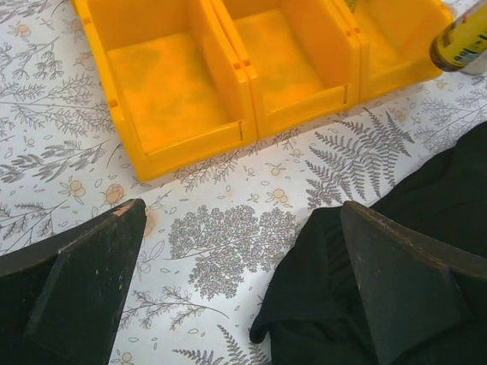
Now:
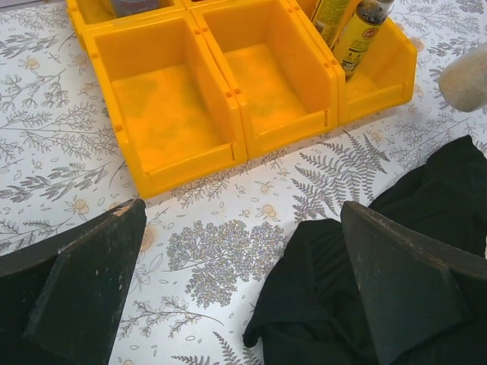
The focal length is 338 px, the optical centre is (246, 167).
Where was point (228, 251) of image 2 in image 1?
[235, 239]
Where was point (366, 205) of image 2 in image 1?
[387, 191]
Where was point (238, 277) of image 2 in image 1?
[245, 267]
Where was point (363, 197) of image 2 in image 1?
[384, 182]
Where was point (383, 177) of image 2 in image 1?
[406, 161]
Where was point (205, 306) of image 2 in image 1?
[209, 297]
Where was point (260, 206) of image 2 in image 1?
[270, 190]
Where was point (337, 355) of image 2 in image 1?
[351, 356]
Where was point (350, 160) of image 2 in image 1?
[370, 141]
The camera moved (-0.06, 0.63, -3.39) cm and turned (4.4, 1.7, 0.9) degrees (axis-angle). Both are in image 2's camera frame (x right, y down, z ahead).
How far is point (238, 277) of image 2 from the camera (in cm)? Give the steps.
Match in image 1: (245, 267)
Lens distortion: small
Corrected for the turn = (245, 267) rotated by (-4.4, -1.7, -0.9) degrees = (237, 296)
Shift in y = 296 − 277 = 19 px
Pixels from centre = 296 − 167 = 129 px
Depth = (focal length × move down − pixels from centre × move ahead) / shift = (338 × 0.63 − 129 × (-3.39)) / 19 = (212.94 − (-437.31)) / 19 = 650.25 / 19 = 34.2 cm
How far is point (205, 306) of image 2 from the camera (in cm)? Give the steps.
Match in image 1: (209, 297)
Lens distortion: small
Corrected for the turn = (209, 297) rotated by (-4.4, -1.7, -0.9) degrees = (200, 329)
Shift in y = 329 − 306 = 23 px
Pixels from centre = 329 − 167 = 162 px
Depth = (focal length × move down − pixels from centre × move ahead) / shift = (338 × 0.63 − 162 × (-3.39)) / 23 = (212.94 − (-549.18)) / 23 = 762.12 / 23 = 33.1 cm
